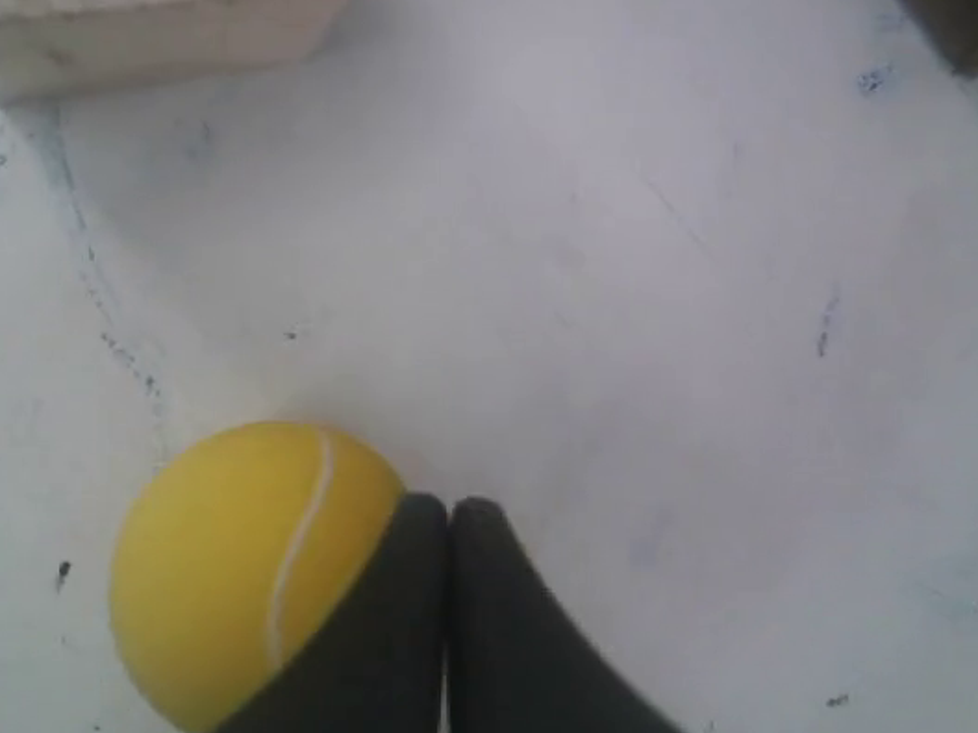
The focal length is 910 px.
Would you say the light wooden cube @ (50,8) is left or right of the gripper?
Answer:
Left for the light wooden cube.
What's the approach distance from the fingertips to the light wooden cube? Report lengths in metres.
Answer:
About 0.031m along the axis.
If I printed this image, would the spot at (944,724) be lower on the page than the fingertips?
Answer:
Yes.
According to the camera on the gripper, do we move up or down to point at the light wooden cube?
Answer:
The gripper should go up.
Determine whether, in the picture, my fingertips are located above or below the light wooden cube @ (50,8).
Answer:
In the picture, the fingertips are below the light wooden cube @ (50,8).
